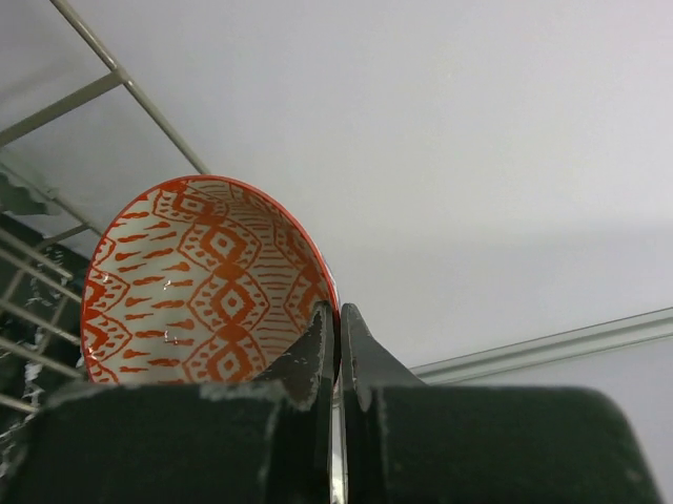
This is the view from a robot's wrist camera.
> How much greater is the camera distance to the surface at <495, 75> than to the surface at <412, 22>?
Around 29 millimetres
> Straight-line distance, the surface at <80, 127> to the surface at <371, 151>?
Around 163 millimetres
> Give me the range from the camera to the surface at <371, 151>.
Around 255 millimetres
> Measure the straight-line distance from the surface at <369, 259> to the surface at <629, 328>.
Around 405 millimetres
> For this image, determine the depth of the surface at <369, 259>.
Around 361 millimetres
